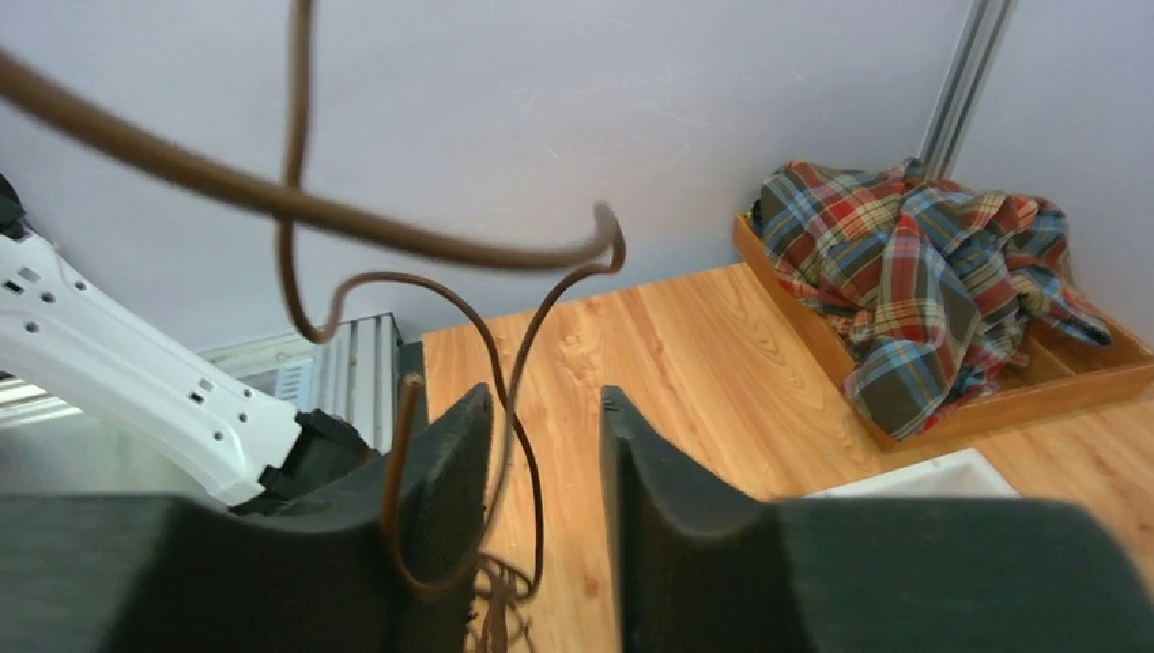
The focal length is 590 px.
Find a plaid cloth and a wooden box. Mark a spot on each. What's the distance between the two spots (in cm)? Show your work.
Plaid cloth: at (923, 259), depth ≈ 49.3 cm
Wooden box: at (1079, 374), depth ≈ 53.8 cm
Offset in the image plane ≈ 20.2 cm
Depth offset = 53.8 - 49.3 = 4.5 cm
Distance = sqrt(offset in the image plane^2 + depth offset^2) = sqrt(20.2^2 + 4.5^2) = 20.7 cm
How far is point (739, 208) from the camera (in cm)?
74.7
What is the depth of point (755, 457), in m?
0.536
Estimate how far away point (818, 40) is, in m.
0.627
